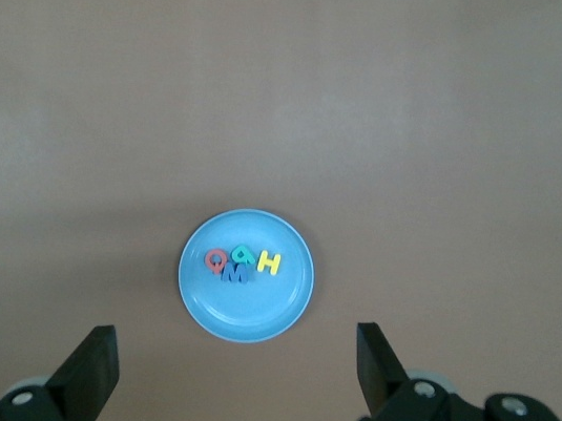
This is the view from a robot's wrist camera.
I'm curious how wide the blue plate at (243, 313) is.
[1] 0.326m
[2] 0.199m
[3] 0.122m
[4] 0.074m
[2]
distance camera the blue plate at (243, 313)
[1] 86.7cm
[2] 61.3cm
[2]
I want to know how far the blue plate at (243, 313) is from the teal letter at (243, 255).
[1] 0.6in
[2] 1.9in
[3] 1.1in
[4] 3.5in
[4]
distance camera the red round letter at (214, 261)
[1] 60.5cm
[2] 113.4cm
[1]
